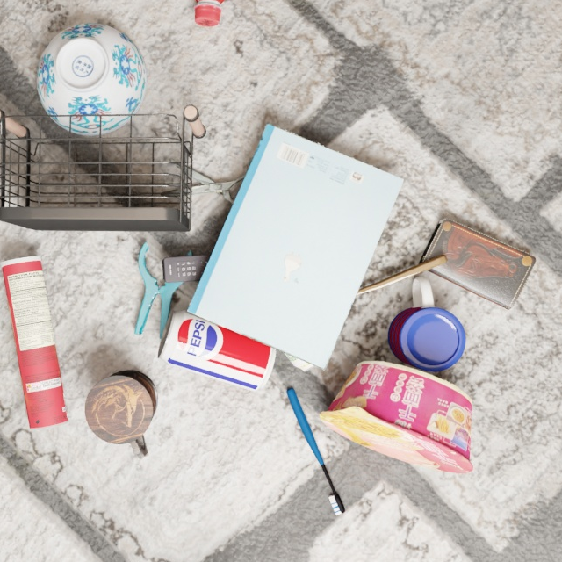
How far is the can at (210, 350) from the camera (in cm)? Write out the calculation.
Opposite edges: (166, 333), (273, 368)
Physical span across the line of sight ≈ 13.7 cm
Span in pixels = √((273 - 166)² + (368 - 333)²) = 113 px
Focal length ≈ 810 px
Depth = focal length · physical span / span in pixels = 810 · 13.7 / 113 = 98.2 cm
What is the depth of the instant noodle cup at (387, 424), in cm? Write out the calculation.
Opposite edges: (321, 413), (473, 467)
Physical span across the line of sight ≈ 18.7 cm
Span in pixels = √((473 - 321)² + (467 - 413)²) = 161 px
Depth = focal length · physical span / span in pixels = 810 · 18.7 / 161 = 94.1 cm
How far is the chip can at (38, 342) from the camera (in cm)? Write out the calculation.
Opposite edges: (20, 257), (50, 425)
Physical span across the line of sight ≈ 21.7 cm
Span in pixels = √((50 - 20)² + (425 - 257)²) = 171 px
Depth = focal length · physical span / span in pixels = 810 · 21.7 / 171 = 102.8 cm
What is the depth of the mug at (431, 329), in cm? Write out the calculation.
Opposite edges: (412, 282), (464, 351)
Physical span across the line of sight ≈ 10.4 cm
Span in pixels = √((464 - 412)² + (351 - 282)²) = 86 px
Depth = focal length · physical span / span in pixels = 810 · 10.4 / 86 = 98.0 cm
